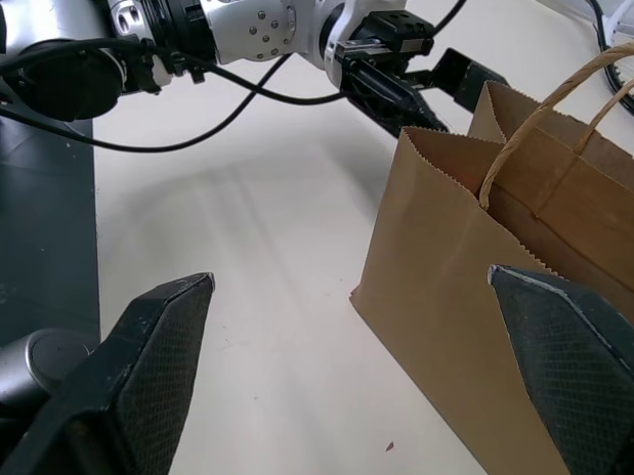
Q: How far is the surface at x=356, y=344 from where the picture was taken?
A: 0.279 m.
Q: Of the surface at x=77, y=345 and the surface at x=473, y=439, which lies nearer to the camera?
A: The surface at x=473, y=439.
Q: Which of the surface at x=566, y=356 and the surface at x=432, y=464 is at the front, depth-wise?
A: The surface at x=566, y=356.
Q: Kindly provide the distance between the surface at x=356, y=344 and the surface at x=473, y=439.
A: 0.090 m.
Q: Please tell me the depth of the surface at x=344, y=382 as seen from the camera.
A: 0.262 m.
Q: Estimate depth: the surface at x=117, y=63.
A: 0.250 m.
